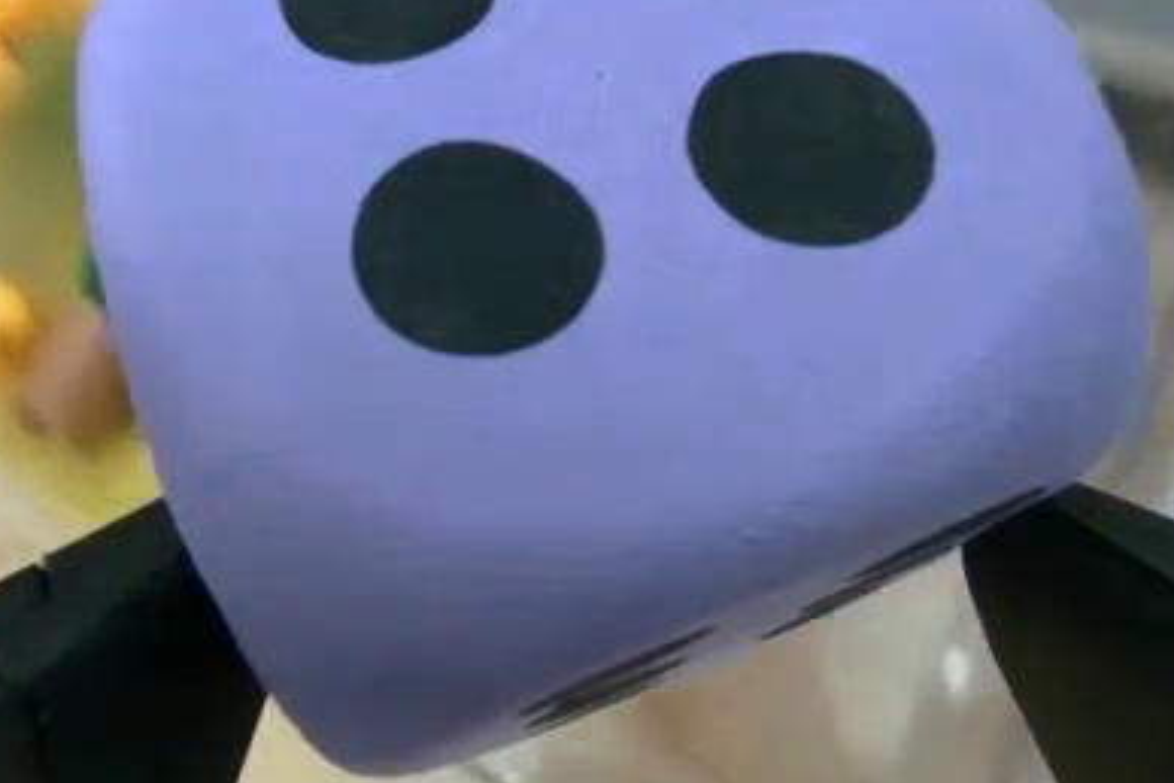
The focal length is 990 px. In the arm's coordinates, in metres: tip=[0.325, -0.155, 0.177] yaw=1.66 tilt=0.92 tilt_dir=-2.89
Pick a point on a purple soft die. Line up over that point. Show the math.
Purple soft die: pixel (620, 244)
Where the gripper would land: (639, 486)
Offset right in the picture ~ 0.005 m
Offset up in the picture ~ 0.000 m
Picture right, in the arm's axes = (cos(yaw), sin(yaw)) = (cos(1.66), sin(1.66)) = (-0.089, 0.996)
Picture up, in the arm's axes = (-sin(yaw), cos(yaw)) = (-0.996, -0.089)
Move = offset right * picture right + offset up * picture up = 0.005 * (-0.089, 0.996) + 0.000 * (-0.996, -0.089) = (0.000, 0.005) m
Target = tip + move = (0.325, -0.155) + (0.000, 0.005) = (0.325, -0.150) m
Length of the move = sqrt(0.000**2 + 0.005**2) = 0.005 m
Lined up to begin with (within 0.02 m)? 0.005 < 0.02, so yes
